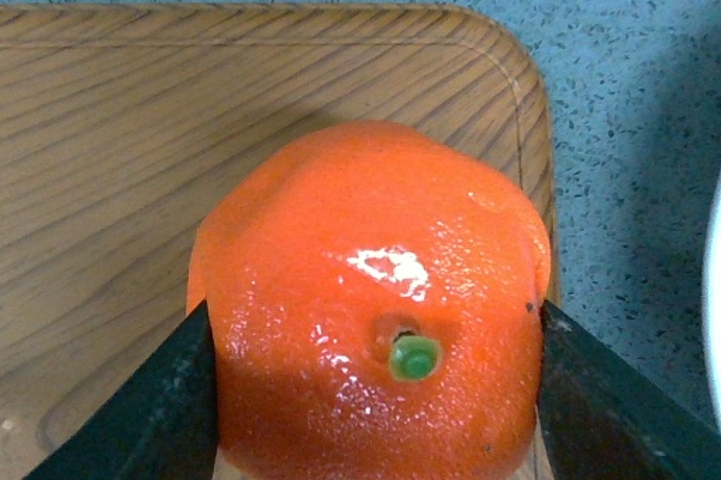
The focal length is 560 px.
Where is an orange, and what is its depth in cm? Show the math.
Pixel: (371, 270)
Endpoints: (214, 340), (547, 286)
Size in the image = sqrt((547 - 214)**2 + (340 - 286)**2) = 337 px
Actual size ~ 5.4 cm
Depth = focal length * actual size / size in the image = 560 * 5.4 / 337 = 9.0 cm
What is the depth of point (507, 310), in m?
0.09
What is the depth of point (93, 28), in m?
0.15
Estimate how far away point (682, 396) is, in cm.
17.4
